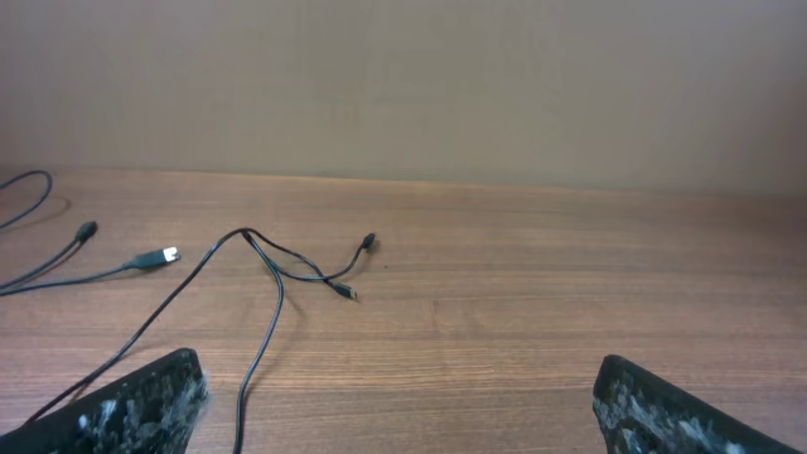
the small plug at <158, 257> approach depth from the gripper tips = 10.9 inches
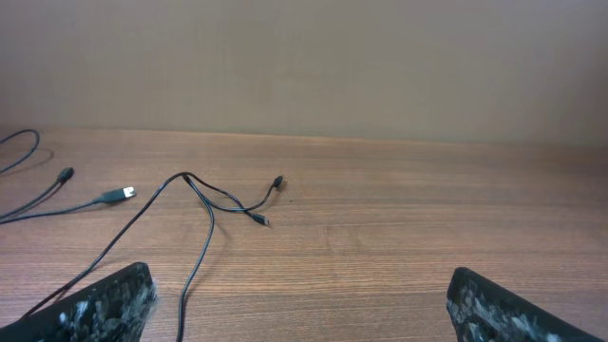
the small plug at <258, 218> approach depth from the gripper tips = 9.9 inches
